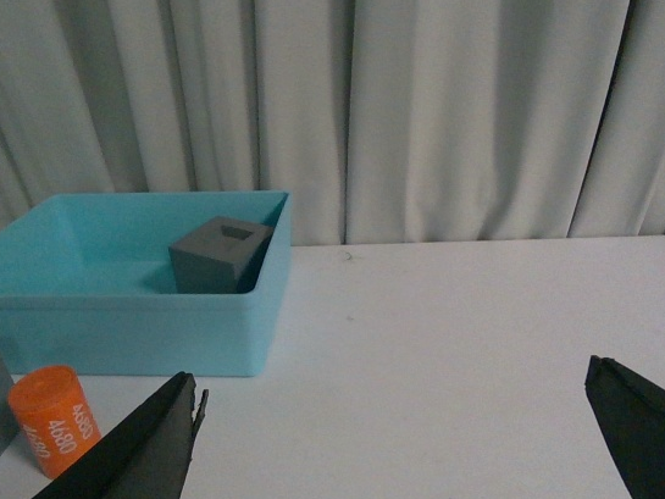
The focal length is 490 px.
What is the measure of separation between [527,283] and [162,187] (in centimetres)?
48.7

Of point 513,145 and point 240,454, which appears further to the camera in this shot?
point 513,145

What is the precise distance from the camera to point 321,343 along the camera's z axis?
519mm

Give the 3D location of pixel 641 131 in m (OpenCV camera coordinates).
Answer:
(0.383, -0.147, 0.603)

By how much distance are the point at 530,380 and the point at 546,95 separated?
1.116 ft

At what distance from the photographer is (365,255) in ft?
2.23

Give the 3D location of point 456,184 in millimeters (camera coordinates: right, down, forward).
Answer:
(169, -88, 664)

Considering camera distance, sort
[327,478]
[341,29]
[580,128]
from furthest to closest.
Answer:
[580,128] → [341,29] → [327,478]

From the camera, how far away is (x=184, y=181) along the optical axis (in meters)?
0.65

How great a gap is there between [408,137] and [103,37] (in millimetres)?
379

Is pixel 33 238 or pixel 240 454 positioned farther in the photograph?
pixel 33 238

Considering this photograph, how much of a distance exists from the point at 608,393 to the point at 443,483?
31.6 centimetres

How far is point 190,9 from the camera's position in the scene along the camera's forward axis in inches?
21.03

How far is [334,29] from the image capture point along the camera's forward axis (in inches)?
22.14

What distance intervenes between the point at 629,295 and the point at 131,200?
2.077 feet

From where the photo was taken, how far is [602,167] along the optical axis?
63.8cm

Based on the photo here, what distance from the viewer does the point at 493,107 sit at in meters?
0.61

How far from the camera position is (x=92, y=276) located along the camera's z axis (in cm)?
64.5

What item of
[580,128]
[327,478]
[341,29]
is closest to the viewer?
[327,478]

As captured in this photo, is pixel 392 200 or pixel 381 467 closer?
pixel 381 467

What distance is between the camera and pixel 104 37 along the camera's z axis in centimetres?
57.2

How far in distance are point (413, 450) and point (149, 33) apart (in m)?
0.51

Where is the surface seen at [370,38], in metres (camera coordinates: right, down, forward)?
(0.042, -0.234, 0.545)
